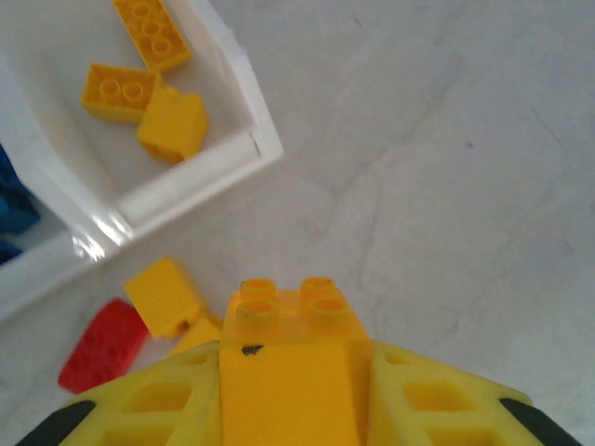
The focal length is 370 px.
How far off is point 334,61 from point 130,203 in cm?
18.5

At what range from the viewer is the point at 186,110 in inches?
9.27

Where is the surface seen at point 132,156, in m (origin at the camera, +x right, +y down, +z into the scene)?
(-0.115, -0.049, 0.261)

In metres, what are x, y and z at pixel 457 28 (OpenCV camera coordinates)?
(0.134, -0.159, 0.292)

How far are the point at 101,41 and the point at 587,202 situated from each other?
1.262 ft

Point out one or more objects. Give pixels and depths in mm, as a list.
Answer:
- yellow lego [294, 310]: 91 mm

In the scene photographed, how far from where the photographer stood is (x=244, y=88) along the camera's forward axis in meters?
0.20

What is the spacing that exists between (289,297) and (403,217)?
18.3 centimetres

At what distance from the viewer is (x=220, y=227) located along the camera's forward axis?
0.845ft

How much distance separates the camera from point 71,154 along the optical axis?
20.5 cm

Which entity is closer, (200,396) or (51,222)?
(200,396)

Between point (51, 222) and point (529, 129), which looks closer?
point (51, 222)

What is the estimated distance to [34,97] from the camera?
0.661 feet

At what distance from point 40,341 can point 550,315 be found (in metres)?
0.35

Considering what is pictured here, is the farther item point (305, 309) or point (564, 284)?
point (564, 284)

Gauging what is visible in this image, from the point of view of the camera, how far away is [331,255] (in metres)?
0.26

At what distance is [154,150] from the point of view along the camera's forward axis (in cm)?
24.2

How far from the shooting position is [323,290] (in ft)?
0.34
